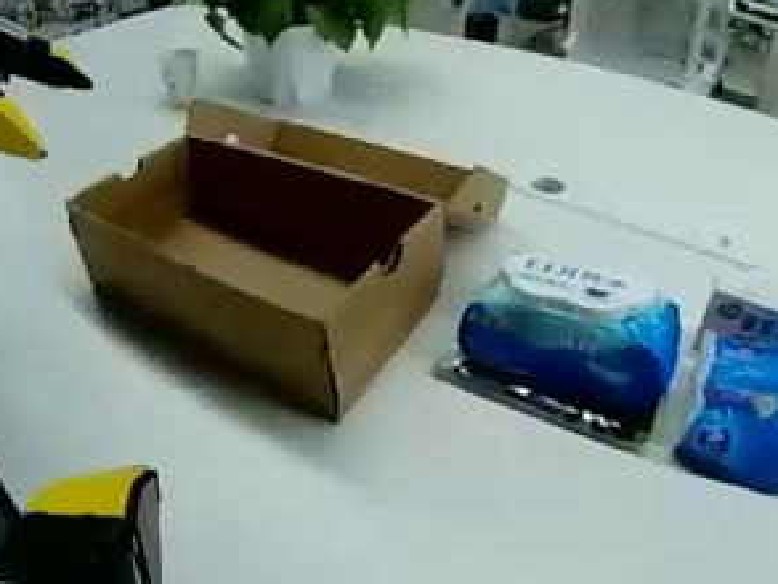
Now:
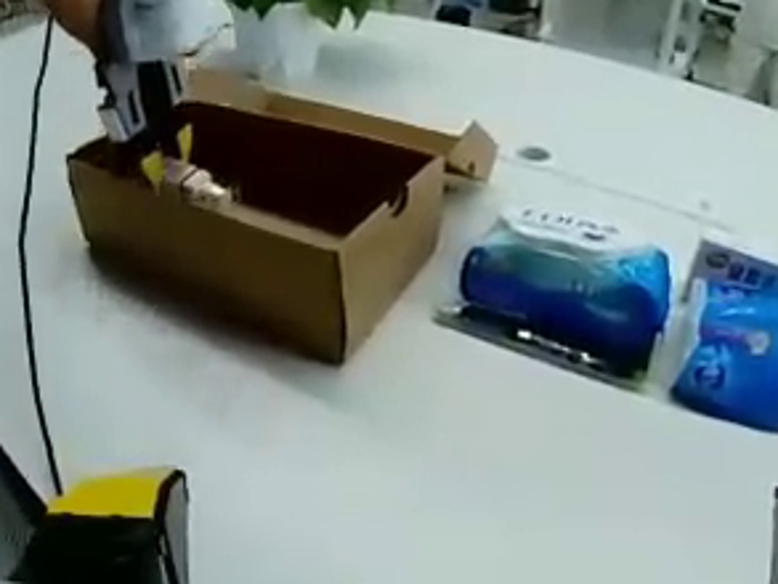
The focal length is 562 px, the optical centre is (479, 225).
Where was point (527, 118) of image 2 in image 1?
[544, 144]
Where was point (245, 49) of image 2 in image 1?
[258, 70]
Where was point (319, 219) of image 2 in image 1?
[321, 262]
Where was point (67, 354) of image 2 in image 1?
[69, 400]
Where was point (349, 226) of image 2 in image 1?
[349, 277]
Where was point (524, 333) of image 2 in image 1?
[524, 390]
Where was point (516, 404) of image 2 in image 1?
[511, 467]
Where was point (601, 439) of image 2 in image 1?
[597, 506]
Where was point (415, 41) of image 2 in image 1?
[433, 59]
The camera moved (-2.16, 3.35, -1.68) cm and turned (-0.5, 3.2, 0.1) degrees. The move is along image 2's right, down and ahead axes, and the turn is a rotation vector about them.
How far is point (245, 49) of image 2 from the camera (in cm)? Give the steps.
In image 1: (258, 70)
Lens distortion: too large to triangulate
Depth by eye: about 80.6 cm
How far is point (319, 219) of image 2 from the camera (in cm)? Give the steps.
In image 1: (321, 262)
Lens distortion: small
With the camera's turn undone = (321, 262) rotated by (0.5, -3.2, -0.1) degrees = (287, 258)
Shift in y = 258 - 219 = 39 px
Pixels from centre = 258 - 225 = 33 px
Depth = (focal length * move down - pixels from centre * move ahead) / shift = (562 * 3.35 - 33 * (-1.68)) / 39 = (1882.7 - (-55.44)) / 39 = 1938.14 / 39 = 49.7 cm
